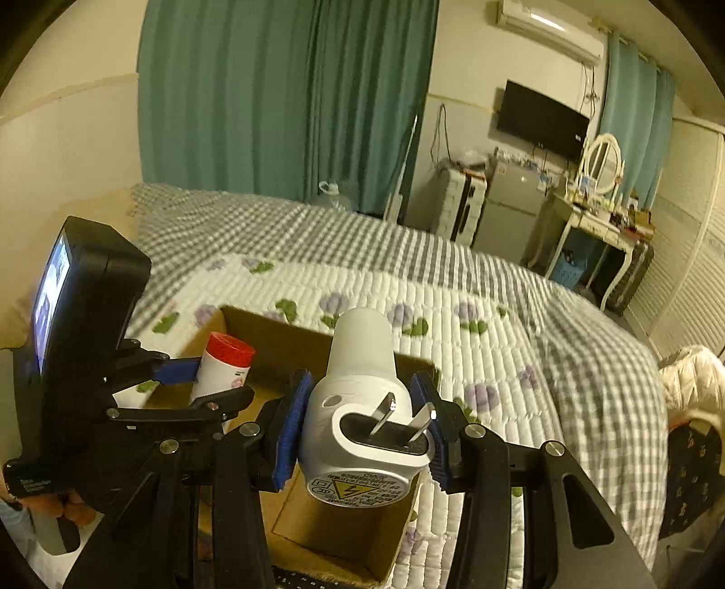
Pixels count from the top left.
Estimate depth: the spot at (172,195). (in m)
0.65 metres
Give a pixel on a bottle, and its distance along the optical axis in m.
(224,365), 0.17 metres
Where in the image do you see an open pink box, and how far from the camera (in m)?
not in the image
